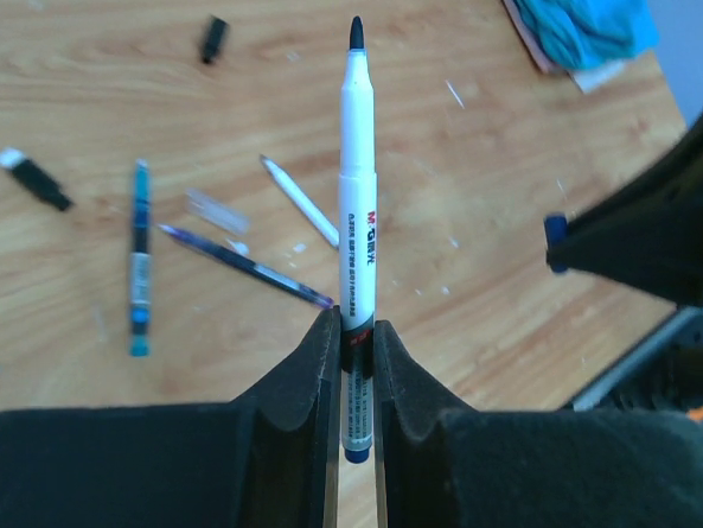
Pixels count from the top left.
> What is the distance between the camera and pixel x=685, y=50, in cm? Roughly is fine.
62 cm
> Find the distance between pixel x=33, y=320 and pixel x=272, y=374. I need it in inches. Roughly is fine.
9 in
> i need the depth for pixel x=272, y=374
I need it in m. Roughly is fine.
0.10 m
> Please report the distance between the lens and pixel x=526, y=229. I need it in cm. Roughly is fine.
43 cm
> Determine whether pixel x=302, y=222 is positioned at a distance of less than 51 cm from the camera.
yep
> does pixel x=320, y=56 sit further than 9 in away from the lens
yep
